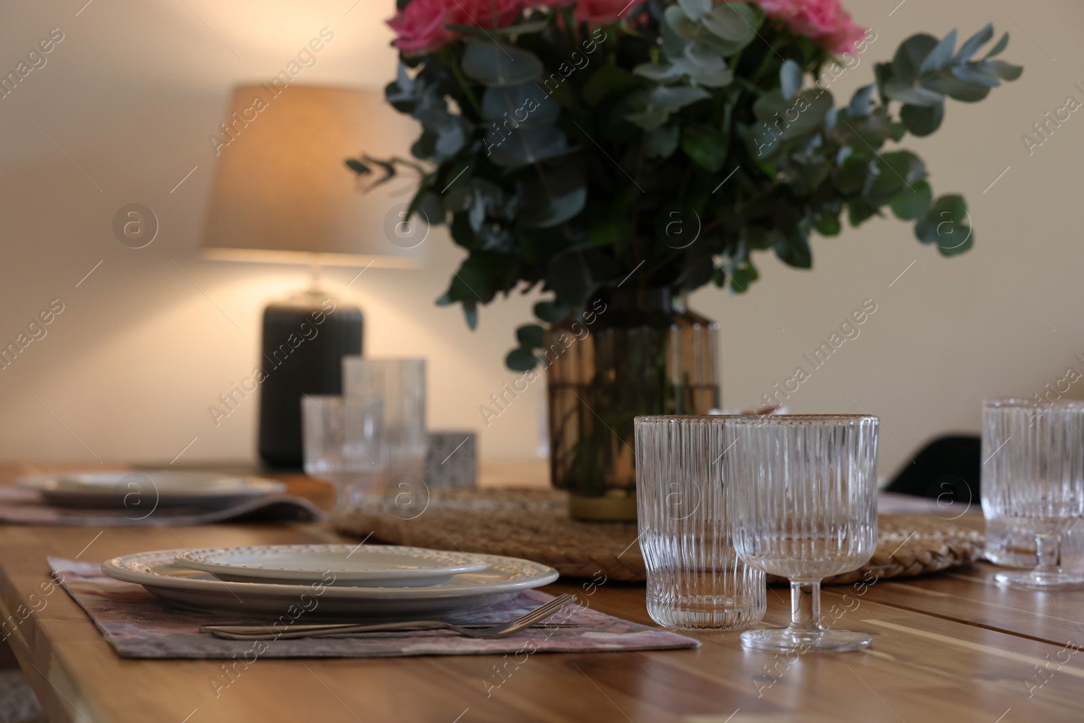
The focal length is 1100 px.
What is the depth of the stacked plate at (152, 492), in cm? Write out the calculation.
Opposite edges: (20, 485), (286, 486)
True size ~ 30.0 cm
Size in pixels = sqrt((286 - 20)**2 + (486 - 485)**2) = 266 px
Depth = focal length * true size / size in pixels = 1100 * 30.0 / 266 = 124.1 cm
